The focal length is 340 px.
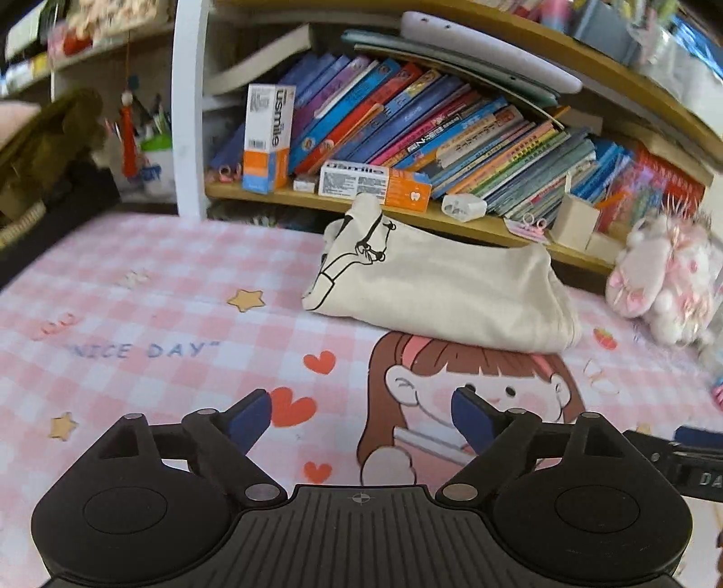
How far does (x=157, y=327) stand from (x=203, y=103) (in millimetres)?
310

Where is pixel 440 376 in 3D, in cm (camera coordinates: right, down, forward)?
(6.1, 5.1, 25.7)

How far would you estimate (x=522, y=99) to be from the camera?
0.316 m

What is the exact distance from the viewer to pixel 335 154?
1.446ft

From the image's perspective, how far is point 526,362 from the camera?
0.925 feet

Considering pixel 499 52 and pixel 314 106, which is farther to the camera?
pixel 314 106

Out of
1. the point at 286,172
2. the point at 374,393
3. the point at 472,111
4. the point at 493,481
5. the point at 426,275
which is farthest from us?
the point at 286,172

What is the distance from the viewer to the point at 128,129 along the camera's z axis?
1.208 feet

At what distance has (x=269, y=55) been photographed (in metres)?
0.329

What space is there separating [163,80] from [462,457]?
2.824 feet

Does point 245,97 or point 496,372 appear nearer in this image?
point 496,372

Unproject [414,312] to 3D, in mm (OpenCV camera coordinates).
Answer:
(42, 0, 274)

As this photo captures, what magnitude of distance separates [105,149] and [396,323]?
628 mm

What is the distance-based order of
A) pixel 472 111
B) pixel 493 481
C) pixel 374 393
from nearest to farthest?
pixel 493 481 < pixel 374 393 < pixel 472 111

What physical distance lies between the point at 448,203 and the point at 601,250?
0.256m

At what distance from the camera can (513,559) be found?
0.040 m

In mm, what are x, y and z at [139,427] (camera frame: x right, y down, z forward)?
(-63, 33, 76)

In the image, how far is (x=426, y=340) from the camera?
288mm

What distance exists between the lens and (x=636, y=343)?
0.333 m

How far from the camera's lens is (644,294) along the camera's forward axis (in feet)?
1.095

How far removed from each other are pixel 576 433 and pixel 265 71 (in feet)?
1.563

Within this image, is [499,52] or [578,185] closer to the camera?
[499,52]

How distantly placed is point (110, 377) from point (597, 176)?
25.48 inches
